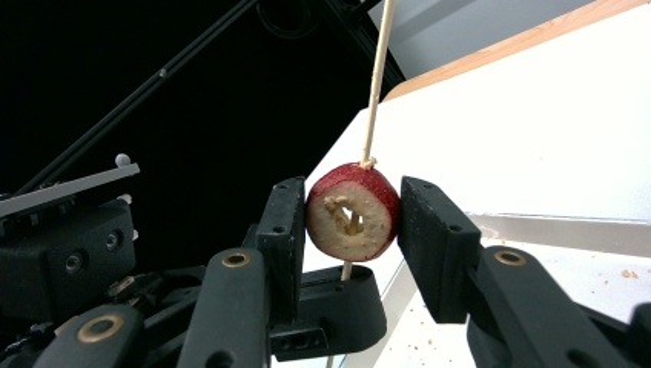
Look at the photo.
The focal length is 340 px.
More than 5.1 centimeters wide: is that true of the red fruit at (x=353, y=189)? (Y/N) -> N
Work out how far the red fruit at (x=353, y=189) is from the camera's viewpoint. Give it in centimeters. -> 8.5 centimeters
